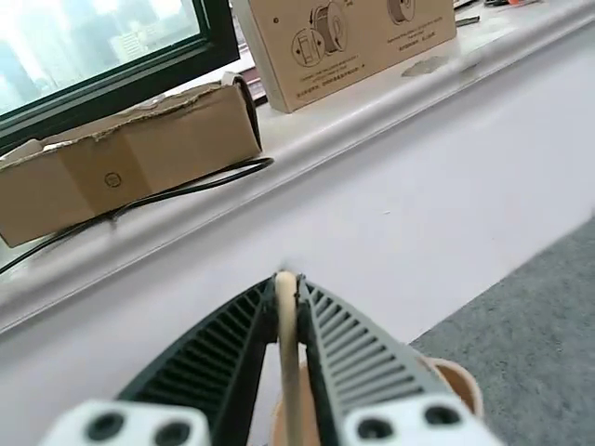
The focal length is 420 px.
Report the depth value at the surface at (269, 74). Use millimeters. Just the number. 358
The surface at (250, 229) is it farther from camera than the surface at (434, 226)? Reply YES or NO. NO
The surface at (195, 96) to the surface at (250, 229), how far in millimeters? Just the number. 117
Compute the depth of the surface at (195, 96) in camera coordinates. Use millimeters. Just the number. 266
How much distance separates the camera from the surface at (353, 78) in millimeters? Just the number. 378
Compare the depth of the surface at (95, 417) and the surface at (346, 109). Which is farther? surface at (346, 109)
